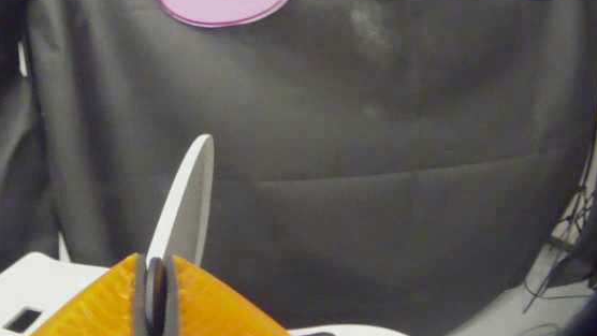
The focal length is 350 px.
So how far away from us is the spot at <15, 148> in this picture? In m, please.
around 0.359 m
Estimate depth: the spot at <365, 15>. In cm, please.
around 52.9 cm
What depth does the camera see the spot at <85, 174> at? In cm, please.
around 47.9 cm
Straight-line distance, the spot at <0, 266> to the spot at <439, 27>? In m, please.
around 0.827 m
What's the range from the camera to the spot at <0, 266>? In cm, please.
around 31.9 cm
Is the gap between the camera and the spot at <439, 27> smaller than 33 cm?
no
